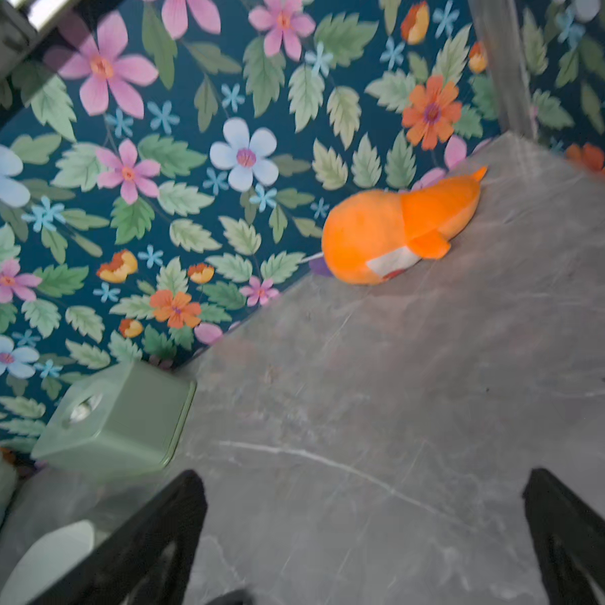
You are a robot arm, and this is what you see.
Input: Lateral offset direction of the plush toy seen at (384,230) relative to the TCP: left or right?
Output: right
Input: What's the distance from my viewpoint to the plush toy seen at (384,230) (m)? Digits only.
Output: 0.357
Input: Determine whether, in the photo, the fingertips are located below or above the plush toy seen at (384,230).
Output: below
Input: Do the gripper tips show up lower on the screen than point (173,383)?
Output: yes
